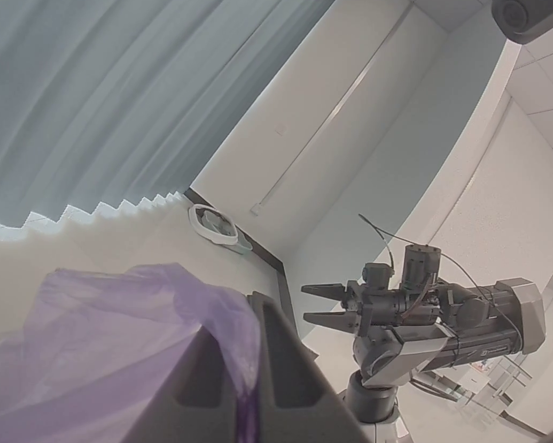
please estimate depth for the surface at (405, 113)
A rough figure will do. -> The camera is 2.0 meters from the surface at (405, 113).
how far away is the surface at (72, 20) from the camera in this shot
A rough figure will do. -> Somewhere near 0.3 meters.
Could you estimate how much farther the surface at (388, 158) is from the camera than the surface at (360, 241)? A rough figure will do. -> Approximately 0.3 meters.
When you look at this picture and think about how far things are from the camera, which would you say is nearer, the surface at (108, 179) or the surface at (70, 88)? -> Pretty sure it's the surface at (70, 88).
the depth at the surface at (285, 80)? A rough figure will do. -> Depth: 2.0 meters.
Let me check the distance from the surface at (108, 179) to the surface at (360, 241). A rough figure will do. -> Roughly 1.3 meters in a straight line.
